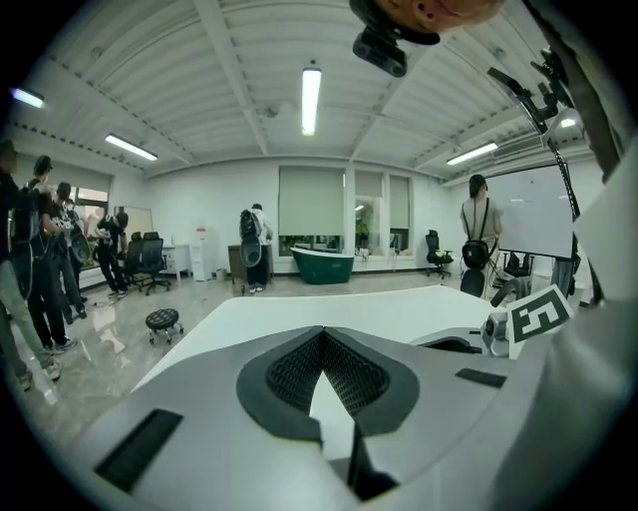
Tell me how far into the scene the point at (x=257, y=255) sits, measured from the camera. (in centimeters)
226.8
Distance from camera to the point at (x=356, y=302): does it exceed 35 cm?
yes
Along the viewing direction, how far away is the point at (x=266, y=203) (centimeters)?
323.2
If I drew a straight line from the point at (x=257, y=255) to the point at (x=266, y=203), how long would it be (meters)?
1.542
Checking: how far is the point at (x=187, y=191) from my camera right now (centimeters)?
288.4
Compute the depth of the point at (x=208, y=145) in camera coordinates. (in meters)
2.362
